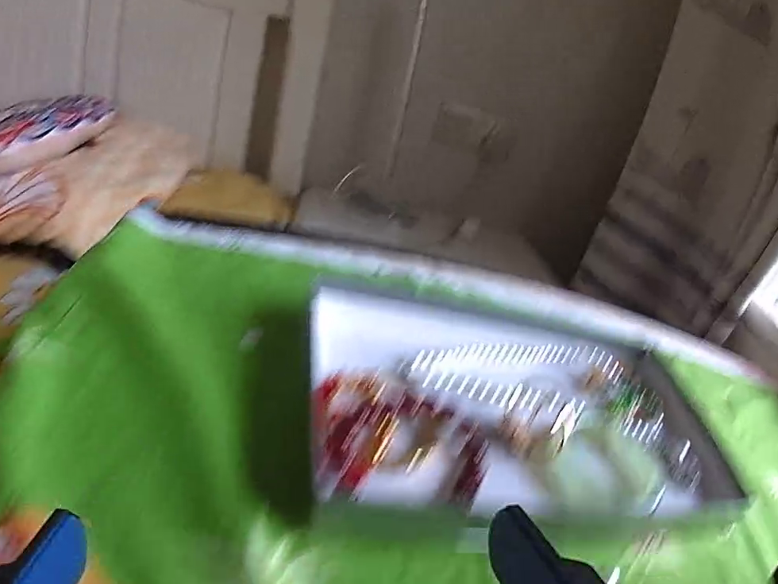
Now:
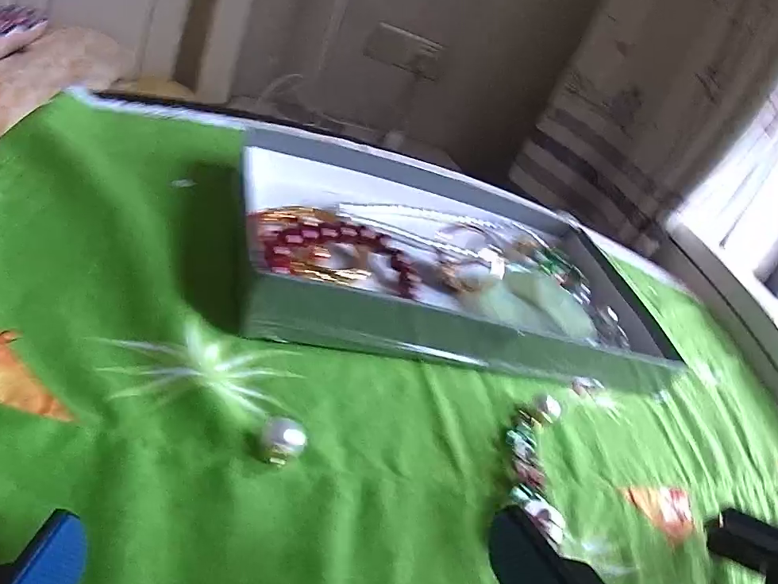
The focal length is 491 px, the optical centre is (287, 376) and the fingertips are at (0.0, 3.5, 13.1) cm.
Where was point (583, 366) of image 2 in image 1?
[648, 520]
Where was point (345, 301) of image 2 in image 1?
[404, 513]
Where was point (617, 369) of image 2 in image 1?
[683, 516]
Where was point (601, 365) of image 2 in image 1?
[667, 516]
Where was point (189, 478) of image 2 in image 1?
out of view
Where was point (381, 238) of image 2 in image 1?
[448, 408]
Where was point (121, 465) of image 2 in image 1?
out of view
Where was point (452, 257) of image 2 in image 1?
[521, 414]
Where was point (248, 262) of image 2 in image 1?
[312, 454]
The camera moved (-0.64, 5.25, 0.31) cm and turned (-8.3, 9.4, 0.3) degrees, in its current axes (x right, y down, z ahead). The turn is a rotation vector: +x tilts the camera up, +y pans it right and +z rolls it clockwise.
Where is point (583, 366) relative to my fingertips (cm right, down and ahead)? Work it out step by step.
Same point in image 1: (648, 520)
Lens distortion: too large to triangulate
Depth ≈ 23.0 cm
Right of the camera ≈ 15.9 cm
Down from the camera ≈ -0.5 cm
From the fingertips = (right, down, depth) - fingertips = (15.9, -0.5, 23.0) - (0.0, 3.5, 13.1) = (15.9, -4.0, 9.9) cm
Between the fingers? no
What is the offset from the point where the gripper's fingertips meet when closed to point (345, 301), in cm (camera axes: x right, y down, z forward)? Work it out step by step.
Same point in image 1: (404, 513)
Lens distortion: small
Without the rotation = (404, 513) rotated by (8.3, -9.4, -0.3) degrees = (320, 436)
Disparity in y = 436 - 301 = 135 px
Pixels from centre = 436 - 376 = 60 px
Depth = (focal length × move down - pixels from centre × move ahead) / disparity = (491 × 5.25 - 60 × 0.31) / 135 = (2577.75 - 18.6) / 135 = 2559.15 / 135 = 19.0 cm
Right of the camera = (x - centre x) × depth / focal length = (345 - 287) × 19.0 / 491 = 2.2 cm
Down from the camera = (y - centre y) × depth / focal length = (301 - 376) × 19.0 / 491 = -2.9 cm
From the fingertips = (right, down, depth) - fingertips = (2.2, -2.9, 19.0) - (0.0, 3.5, 13.1) = (2.2, -6.4, 5.9) cm
Between the fingers? no
